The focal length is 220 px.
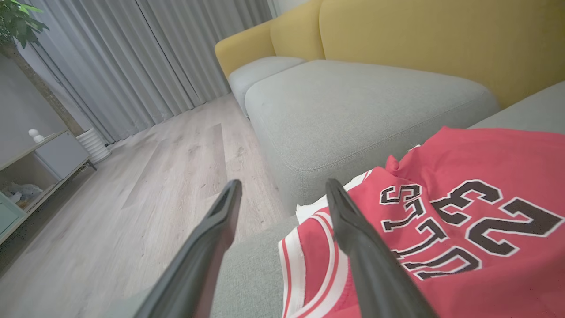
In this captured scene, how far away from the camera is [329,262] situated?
0.19 meters

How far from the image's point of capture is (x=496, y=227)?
198 millimetres

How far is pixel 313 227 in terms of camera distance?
0.683 feet

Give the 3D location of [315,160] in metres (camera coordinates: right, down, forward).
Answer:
(0.072, -0.020, 0.478)

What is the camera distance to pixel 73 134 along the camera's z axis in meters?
2.29

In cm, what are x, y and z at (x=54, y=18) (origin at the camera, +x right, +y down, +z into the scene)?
(-265.1, -175.6, 229.0)

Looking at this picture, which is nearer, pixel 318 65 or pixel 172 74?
pixel 318 65

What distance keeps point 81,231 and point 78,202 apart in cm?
56.7

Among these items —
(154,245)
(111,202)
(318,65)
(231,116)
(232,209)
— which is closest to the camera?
(232,209)

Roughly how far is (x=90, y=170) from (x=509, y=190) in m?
3.12

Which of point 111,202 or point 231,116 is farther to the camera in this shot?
point 231,116

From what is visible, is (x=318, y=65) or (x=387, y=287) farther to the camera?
(x=318, y=65)

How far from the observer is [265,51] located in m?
2.32

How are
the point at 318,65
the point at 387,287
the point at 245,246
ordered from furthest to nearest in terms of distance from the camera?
the point at 318,65 > the point at 245,246 > the point at 387,287

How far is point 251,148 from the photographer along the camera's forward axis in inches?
55.63

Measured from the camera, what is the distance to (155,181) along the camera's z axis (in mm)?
1495

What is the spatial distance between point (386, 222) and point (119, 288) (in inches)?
40.83

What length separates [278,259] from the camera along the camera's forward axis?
26.4 centimetres

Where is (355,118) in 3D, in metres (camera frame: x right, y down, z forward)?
(0.178, -0.124, 0.525)

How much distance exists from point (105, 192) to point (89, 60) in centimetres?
207.0

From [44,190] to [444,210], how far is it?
8.641 ft

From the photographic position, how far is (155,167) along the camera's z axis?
5.647 feet

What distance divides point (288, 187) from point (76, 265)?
1.24 metres
